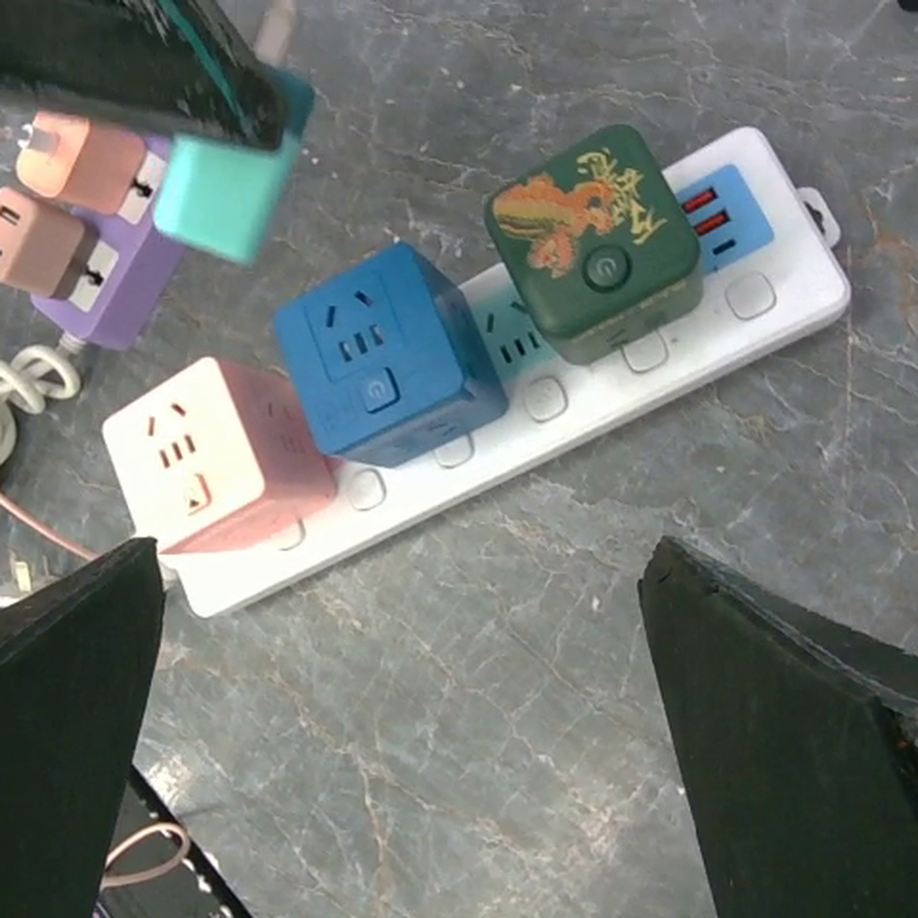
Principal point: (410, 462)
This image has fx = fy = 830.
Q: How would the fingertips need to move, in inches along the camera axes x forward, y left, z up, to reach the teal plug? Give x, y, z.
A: (1.6, 1.6, 3.2)
